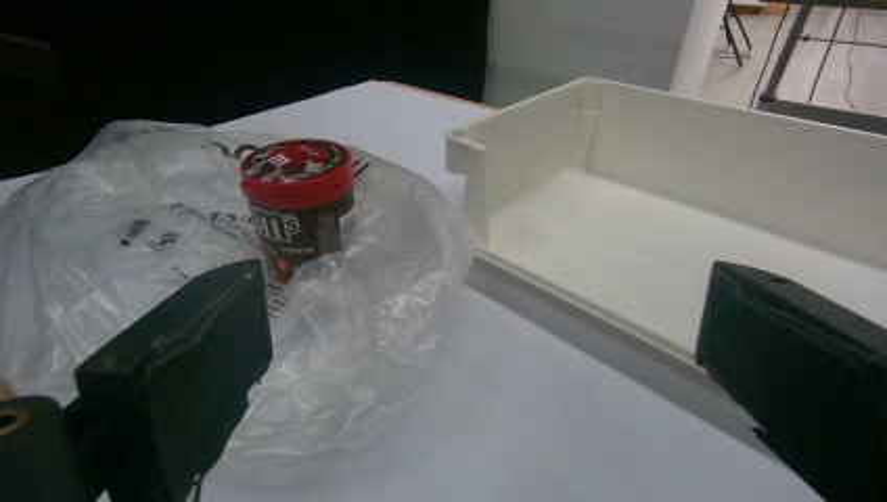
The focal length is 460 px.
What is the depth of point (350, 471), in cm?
19.2
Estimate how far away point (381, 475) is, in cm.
19.0
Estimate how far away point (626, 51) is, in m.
1.596
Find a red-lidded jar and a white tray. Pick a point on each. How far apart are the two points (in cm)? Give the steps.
Red-lidded jar: pixel (298, 185), depth ≈ 24.6 cm
White tray: pixel (637, 183), depth ≈ 39.6 cm
Offset in the image plane ≈ 24.9 cm
Depth offset = 39.6 - 24.6 = 15.0 cm
Distance = √(offset in the image plane² + depth offset²) = √(24.9² + 15.0²) = 29.1 cm
